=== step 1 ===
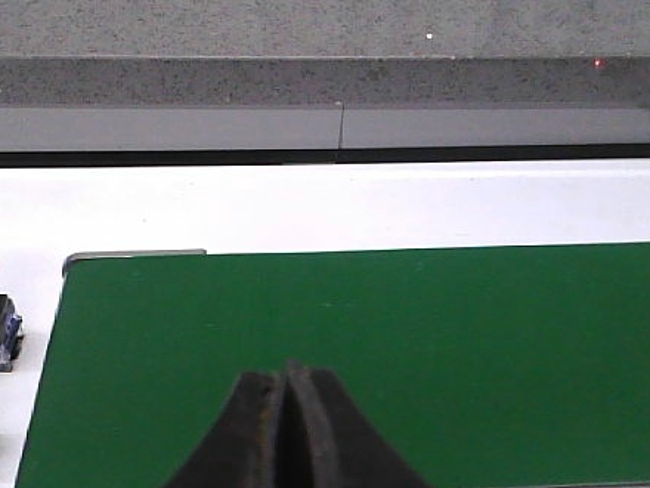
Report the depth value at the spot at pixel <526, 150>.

about 61 cm

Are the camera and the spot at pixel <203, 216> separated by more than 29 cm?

yep

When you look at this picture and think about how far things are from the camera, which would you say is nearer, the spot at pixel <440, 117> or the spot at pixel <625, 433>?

the spot at pixel <625, 433>

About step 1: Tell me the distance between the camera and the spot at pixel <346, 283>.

about 39 cm

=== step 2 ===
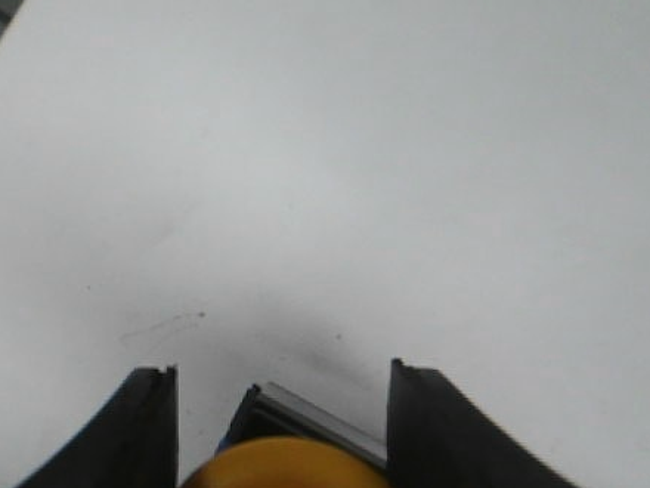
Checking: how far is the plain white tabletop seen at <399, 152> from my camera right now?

about 22 cm

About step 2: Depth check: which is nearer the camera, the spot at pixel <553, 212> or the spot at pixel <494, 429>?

the spot at pixel <494, 429>

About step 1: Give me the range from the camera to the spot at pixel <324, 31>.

about 56 cm

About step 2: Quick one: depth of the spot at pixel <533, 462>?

about 9 cm

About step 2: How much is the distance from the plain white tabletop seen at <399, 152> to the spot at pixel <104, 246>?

about 9 cm

